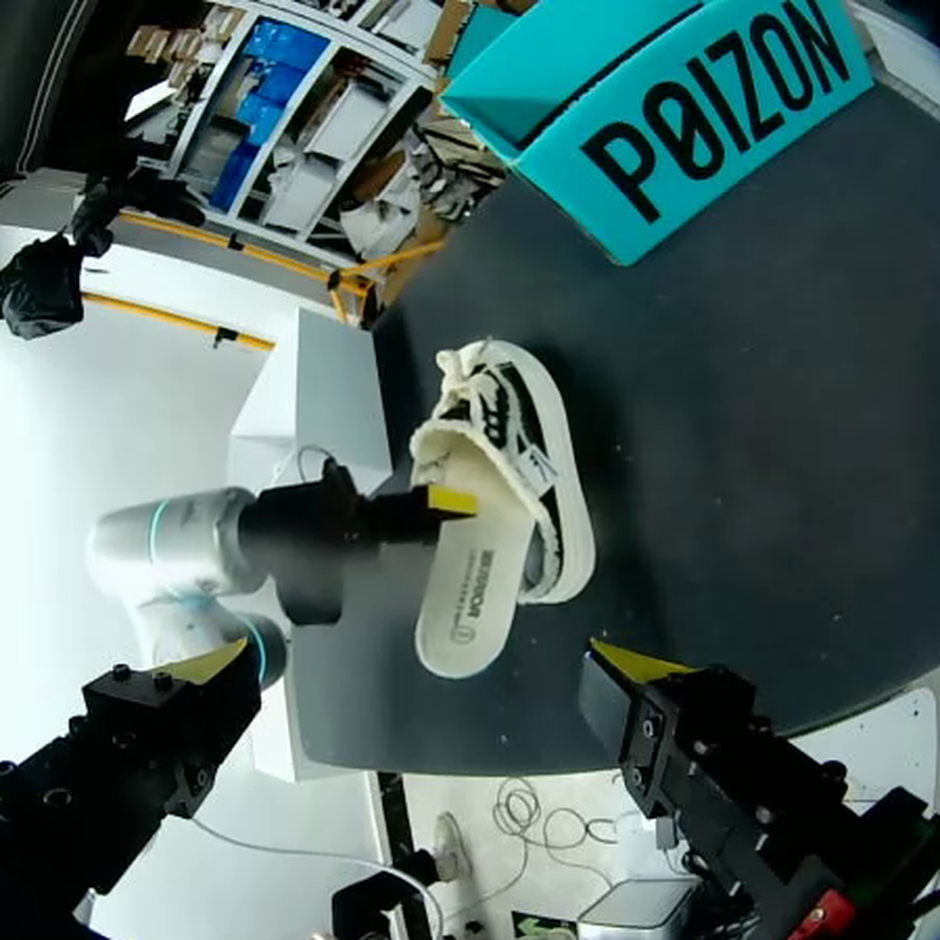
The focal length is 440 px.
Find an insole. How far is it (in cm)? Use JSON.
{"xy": [464, 625], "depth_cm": 28.7}
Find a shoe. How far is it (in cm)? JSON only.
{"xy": [450, 851], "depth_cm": 128.0}
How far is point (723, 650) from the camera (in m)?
0.23
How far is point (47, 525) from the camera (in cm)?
118.5
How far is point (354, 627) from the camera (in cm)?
60.2
